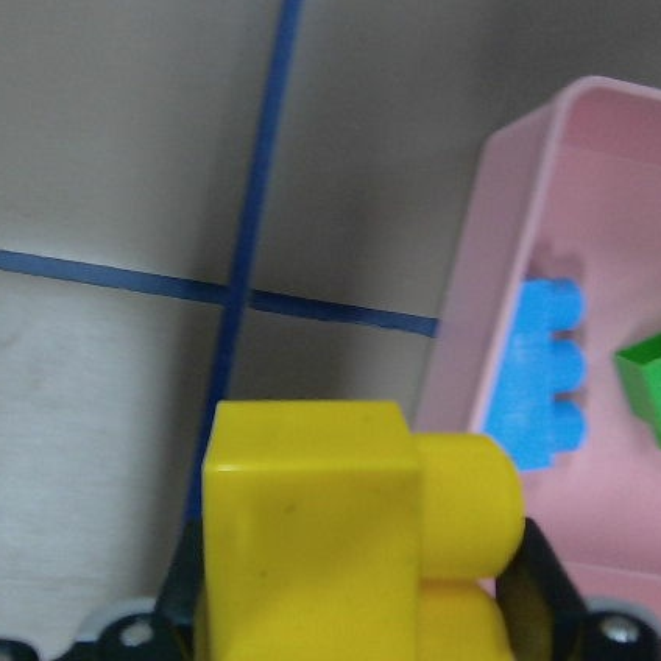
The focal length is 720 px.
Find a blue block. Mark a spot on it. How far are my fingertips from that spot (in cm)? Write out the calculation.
Where the fingertips would meet: at (365, 549), depth ≈ 16.0 cm
Blue block: at (535, 423), depth ≈ 33.8 cm
Ahead = object depth − fingertip depth = 33.8 − 16.0 = 17.8 cm
Right of the fingertips ≈ 9.3 cm
Down from the fingertips ≈ 0.5 cm
Distance = √(ahead² + right² + down²) = √(17.8² + 9.3² + 0.5²) = 20.1 cm
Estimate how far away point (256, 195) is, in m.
0.337
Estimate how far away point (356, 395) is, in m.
0.354
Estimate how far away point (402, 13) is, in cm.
33.6
